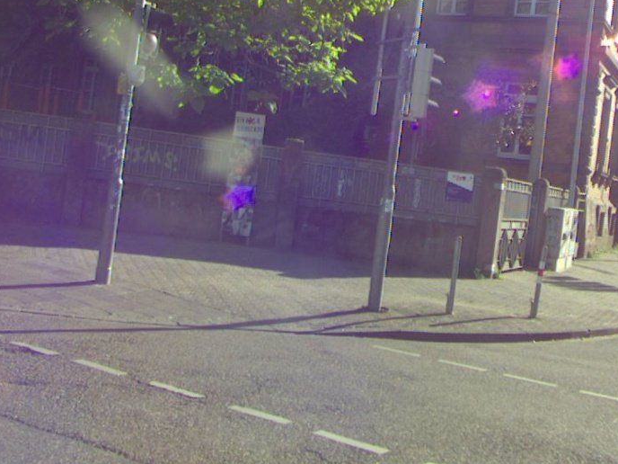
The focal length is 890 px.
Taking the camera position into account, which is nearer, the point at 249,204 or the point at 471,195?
the point at 249,204

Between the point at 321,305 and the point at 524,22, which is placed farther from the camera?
the point at 524,22

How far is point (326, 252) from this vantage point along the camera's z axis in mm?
15723

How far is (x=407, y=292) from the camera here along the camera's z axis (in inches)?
516

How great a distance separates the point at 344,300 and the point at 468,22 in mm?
18988

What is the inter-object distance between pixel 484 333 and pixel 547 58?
13094 mm

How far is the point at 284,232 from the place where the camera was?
15.5m

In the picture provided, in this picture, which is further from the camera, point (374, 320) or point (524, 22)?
point (524, 22)

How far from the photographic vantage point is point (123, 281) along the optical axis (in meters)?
10.8

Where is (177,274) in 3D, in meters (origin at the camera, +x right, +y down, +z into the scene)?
(-1.72, 0.52, 11.70)

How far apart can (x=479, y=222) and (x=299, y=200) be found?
3.36 m

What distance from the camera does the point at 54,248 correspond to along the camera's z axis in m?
12.4

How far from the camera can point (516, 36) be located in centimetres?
2746

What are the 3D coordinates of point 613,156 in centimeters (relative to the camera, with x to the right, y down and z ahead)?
(1116, -263, 3201)

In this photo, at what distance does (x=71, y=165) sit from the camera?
14916mm

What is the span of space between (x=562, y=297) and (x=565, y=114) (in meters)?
12.2

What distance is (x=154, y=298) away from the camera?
1006 cm

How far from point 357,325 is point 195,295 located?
1.94m

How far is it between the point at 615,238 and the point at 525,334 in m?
23.2

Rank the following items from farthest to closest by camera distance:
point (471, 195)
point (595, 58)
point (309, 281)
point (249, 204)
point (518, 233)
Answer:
point (595, 58) > point (518, 233) > point (471, 195) > point (249, 204) > point (309, 281)

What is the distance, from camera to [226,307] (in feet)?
32.8

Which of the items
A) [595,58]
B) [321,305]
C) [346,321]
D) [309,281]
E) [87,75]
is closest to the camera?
[346,321]

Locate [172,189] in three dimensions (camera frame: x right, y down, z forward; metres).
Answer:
(-2.34, -0.72, 15.29)
